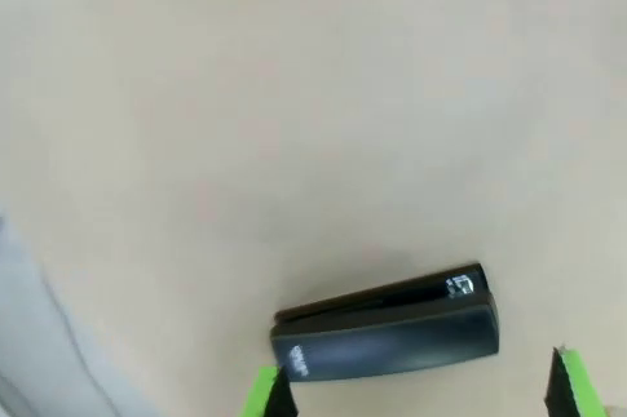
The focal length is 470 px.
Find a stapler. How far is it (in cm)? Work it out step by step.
Position in the image: (385, 341)
Opposite edges: (277, 360), (496, 305)
Apparent size = √((496 − 277)² + (360 − 305)²) = 226 px
True size ≈ 11.2 cm
Distance = focal length × true size / apparent size = 470 × 11.2 / 226 = 23.3 cm
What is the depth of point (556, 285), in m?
0.28
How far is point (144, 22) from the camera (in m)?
0.23
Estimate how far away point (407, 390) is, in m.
0.28
